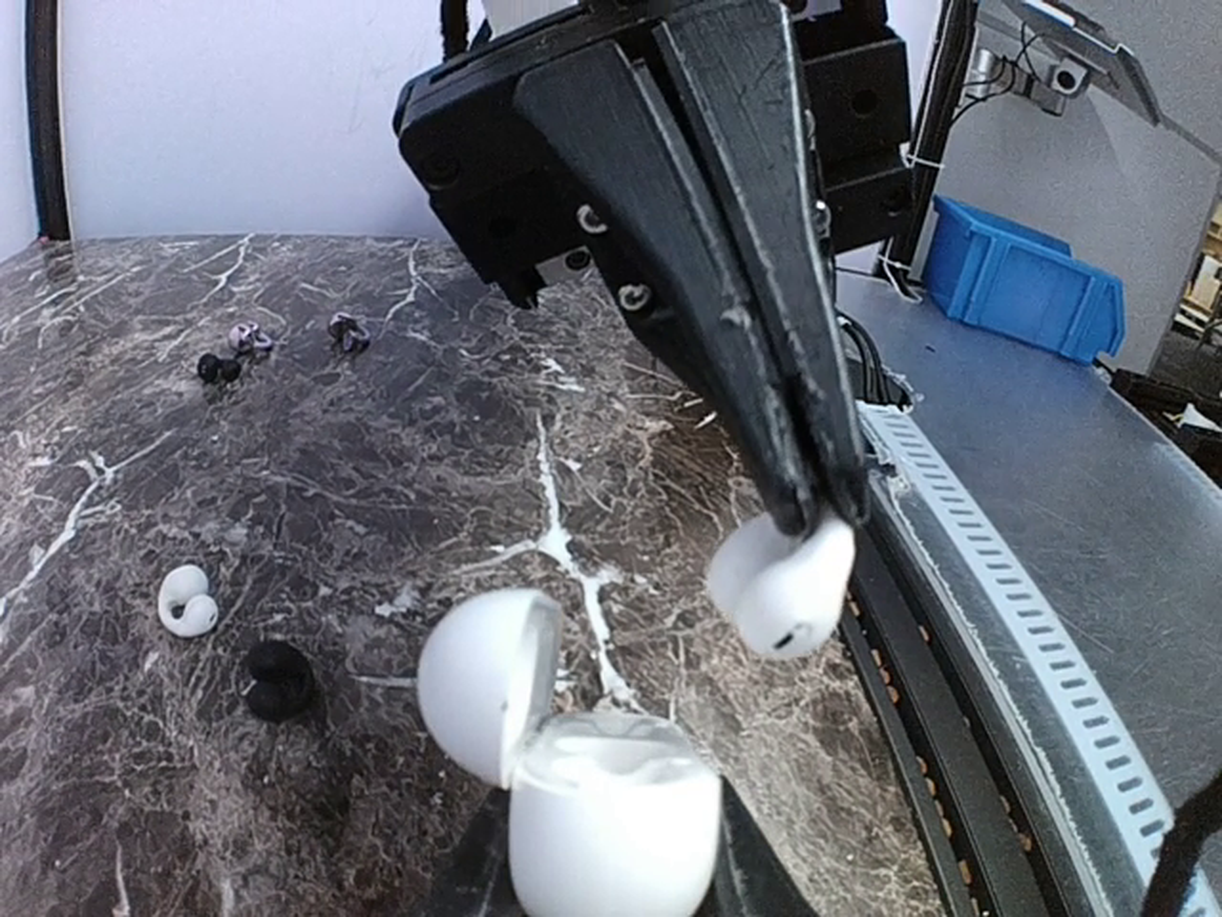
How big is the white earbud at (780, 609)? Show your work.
Real span ≈ 1.6 cm
Endpoints: (780, 532), (780, 658)
Span in the image = 658 - 532 = 126 px
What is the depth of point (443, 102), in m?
0.10
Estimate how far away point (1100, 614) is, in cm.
26.2
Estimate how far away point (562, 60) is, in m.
0.09
